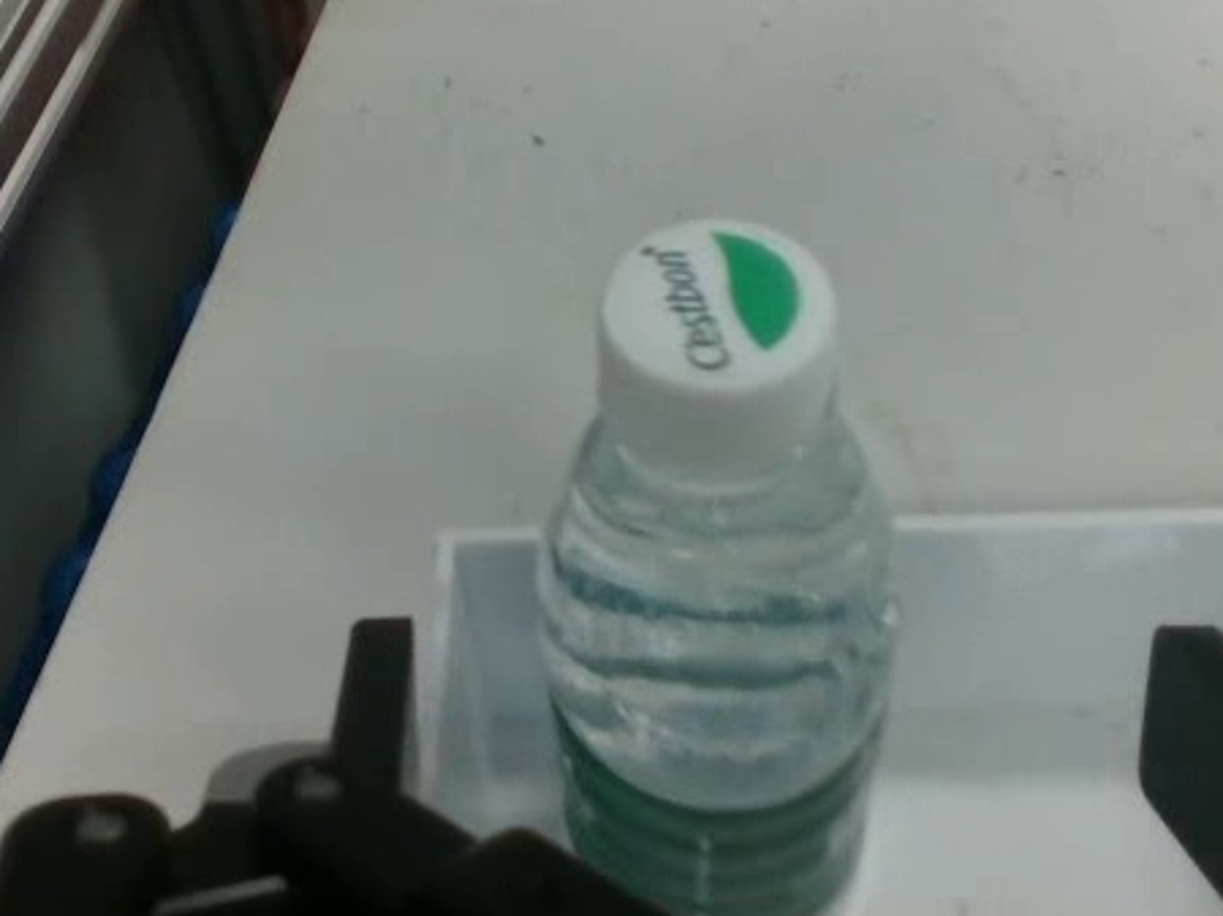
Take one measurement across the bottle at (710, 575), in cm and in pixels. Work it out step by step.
Real size ~ 5.6 cm
Edge pixels: (536, 587), (889, 564)
Apparent size = sqrt((889 - 536)**2 + (587 - 564)**2) = 354 px
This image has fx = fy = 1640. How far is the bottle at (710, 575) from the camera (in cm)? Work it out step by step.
Distance from the camera = focal length * real size / apparent size = 1640 * 5.6 / 354 = 25.9 cm
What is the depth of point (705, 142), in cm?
51.2
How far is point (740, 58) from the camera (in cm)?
53.4
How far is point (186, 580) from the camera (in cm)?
43.3
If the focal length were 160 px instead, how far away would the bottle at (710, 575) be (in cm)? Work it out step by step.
Distance from the camera = focal length * real size / apparent size = 160 * 5.6 / 354 = 2.5 cm
